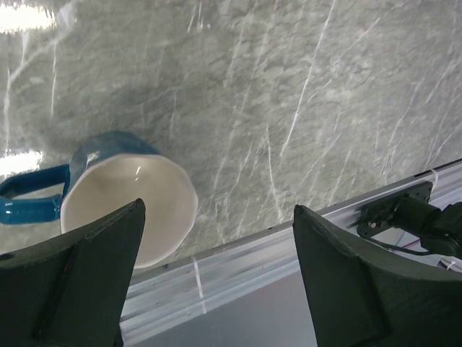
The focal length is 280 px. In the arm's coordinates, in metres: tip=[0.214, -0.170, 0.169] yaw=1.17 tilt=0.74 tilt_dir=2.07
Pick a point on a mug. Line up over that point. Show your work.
Mug: at (116, 169)
Spot straight below the gripper: (187, 182)
Error right in the picture: about -0.030 m
Error up in the picture: about -0.018 m, ignoring height (the point only appears above the landing spot because of the viewpoint)
Picture right, in the arm's axes = (cos(yaw), sin(yaw)) = (cos(1.17), sin(1.17)) = (0.390, 0.921)
Picture up, in the arm's axes = (-sin(yaw), cos(yaw)) = (-0.921, 0.390)
Move = error right * picture right + error up * picture up = -0.030 * (0.390, 0.921) + (-0.018) * (-0.921, 0.390) = (0.005, -0.035) m
New position = tip + move = (0.214, -0.170) + (0.005, -0.035) = (0.219, -0.205) m
Length of the move = sqrt(0.005^2 + (-0.035)^2) = 0.035 m
Already lined up (within 0.02 m)? 0.035 >= 0.02, so no
